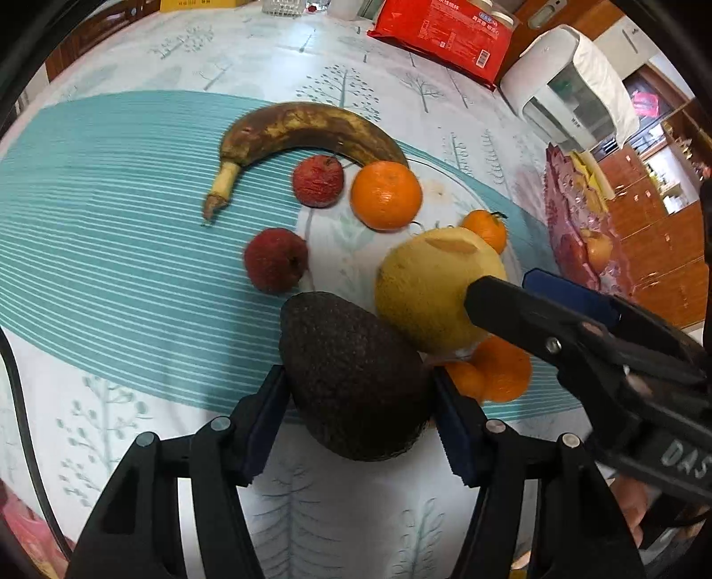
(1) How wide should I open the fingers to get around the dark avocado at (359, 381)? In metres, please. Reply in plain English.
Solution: In reality, the dark avocado at (359, 381) is 0.052 m wide.
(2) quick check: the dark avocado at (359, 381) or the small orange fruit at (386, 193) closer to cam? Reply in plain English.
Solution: Of the dark avocado at (359, 381) and the small orange fruit at (386, 193), the camera is closer to the dark avocado.
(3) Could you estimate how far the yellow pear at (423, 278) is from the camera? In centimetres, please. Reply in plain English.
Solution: The yellow pear at (423, 278) lies at roughly 10.8 cm from the camera.
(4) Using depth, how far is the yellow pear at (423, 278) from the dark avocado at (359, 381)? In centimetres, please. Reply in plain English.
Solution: The yellow pear at (423, 278) and the dark avocado at (359, 381) sit about 4.8 cm from each other.
